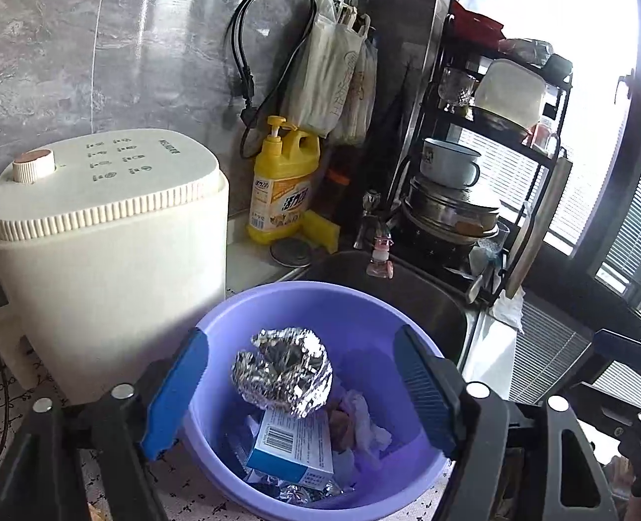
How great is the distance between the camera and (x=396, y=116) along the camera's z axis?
61.9 centimetres

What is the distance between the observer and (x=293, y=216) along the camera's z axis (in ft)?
1.949

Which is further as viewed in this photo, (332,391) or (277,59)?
(277,59)

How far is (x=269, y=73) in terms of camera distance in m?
0.453

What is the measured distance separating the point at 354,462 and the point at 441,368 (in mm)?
209

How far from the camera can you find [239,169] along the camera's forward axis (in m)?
0.522

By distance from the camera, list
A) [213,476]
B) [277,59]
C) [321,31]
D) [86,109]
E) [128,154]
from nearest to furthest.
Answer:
[213,476] → [128,154] → [86,109] → [321,31] → [277,59]

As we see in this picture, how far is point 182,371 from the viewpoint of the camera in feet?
0.285

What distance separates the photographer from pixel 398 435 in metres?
0.233

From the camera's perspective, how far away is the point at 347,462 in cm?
23.0

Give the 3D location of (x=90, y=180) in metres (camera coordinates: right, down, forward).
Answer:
(-0.150, -0.052, 0.154)

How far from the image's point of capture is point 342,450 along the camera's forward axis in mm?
240

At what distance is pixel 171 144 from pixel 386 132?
0.524 metres

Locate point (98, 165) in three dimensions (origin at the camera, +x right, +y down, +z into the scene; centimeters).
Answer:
(-16.4, -7.0, 17.5)

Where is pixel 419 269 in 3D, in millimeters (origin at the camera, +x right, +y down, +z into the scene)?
(216, 21, 641)

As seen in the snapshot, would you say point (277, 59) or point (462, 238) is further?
point (462, 238)

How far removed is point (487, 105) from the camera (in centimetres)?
47.8

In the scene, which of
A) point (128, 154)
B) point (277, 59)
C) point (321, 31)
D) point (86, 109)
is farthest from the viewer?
point (277, 59)

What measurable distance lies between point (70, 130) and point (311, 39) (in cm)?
40.2

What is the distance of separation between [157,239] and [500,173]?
0.798m

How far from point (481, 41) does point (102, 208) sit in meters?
0.662

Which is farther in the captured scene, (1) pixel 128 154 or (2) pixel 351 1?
(2) pixel 351 1

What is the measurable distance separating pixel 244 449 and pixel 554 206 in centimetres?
59.5
